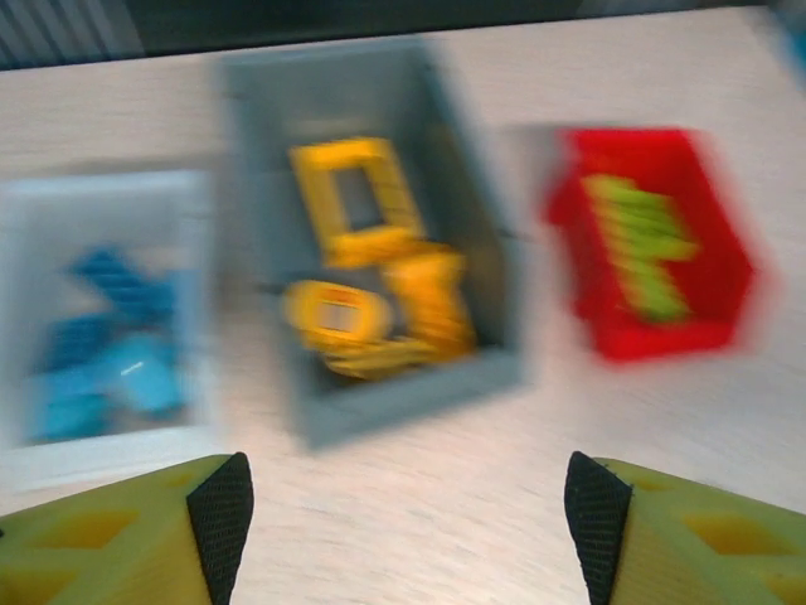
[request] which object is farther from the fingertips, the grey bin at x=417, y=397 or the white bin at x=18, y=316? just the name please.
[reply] white bin
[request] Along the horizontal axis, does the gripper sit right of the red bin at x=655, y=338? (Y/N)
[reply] N
